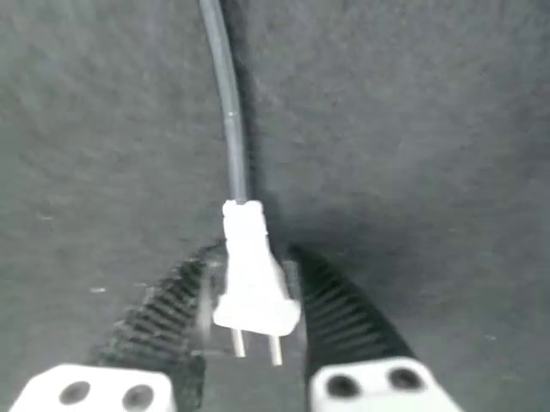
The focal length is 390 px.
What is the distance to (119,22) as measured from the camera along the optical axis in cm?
9.1

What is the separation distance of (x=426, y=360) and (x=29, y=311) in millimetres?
136

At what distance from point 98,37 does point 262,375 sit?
118mm

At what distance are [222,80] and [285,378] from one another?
10.6cm

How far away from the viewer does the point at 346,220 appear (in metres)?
0.113

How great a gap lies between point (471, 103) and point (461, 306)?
6.6 cm

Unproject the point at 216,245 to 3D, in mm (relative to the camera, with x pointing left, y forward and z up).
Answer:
(16, 117, -14)

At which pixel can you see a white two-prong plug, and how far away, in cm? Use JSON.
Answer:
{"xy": [255, 292], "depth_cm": 11.1}

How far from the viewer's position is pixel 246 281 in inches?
4.34

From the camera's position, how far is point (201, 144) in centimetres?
10.4

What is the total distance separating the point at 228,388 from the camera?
0.143 m

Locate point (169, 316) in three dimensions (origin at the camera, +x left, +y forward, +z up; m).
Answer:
(0.024, 0.094, -0.028)

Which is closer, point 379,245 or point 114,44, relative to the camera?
point 114,44

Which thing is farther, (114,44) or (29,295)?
(29,295)

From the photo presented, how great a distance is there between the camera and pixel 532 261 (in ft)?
0.389

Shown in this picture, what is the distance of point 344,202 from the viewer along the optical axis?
11.0cm

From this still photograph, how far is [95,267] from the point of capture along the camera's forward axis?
122 mm
